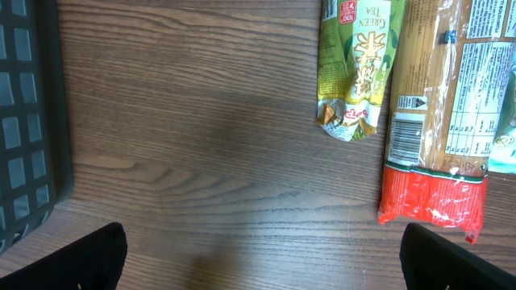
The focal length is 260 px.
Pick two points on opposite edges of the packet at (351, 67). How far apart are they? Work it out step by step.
Physical span ≈ 6.2 cm
Opposite edges: (318, 65), (390, 71)
Apparent span = √((390 − 318)² + (71 − 65)²) = 72 px
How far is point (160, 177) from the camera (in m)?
0.297
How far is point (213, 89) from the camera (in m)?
0.264
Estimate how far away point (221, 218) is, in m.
0.299
